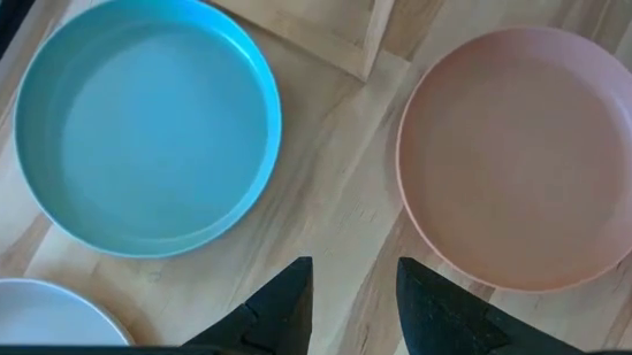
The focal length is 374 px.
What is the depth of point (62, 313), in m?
0.27
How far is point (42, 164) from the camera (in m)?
0.27
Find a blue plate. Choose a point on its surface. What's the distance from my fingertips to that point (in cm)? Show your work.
Where the fingertips would meet: at (361, 275), depth ≈ 11.0 cm
Blue plate: at (146, 125), depth ≈ 27.6 cm
Forward = object depth - fingertip depth = 27.6 - 11.0 = 16.6 cm
Right of the fingertips ≈ -14.4 cm
Down from the fingertips ≈ -8.3 cm
Straight-line distance = √(forward² + right² + down²) = √(16.6² + (-14.4)² + (-8.3)²) = 23.5 cm
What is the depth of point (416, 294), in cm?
8.9
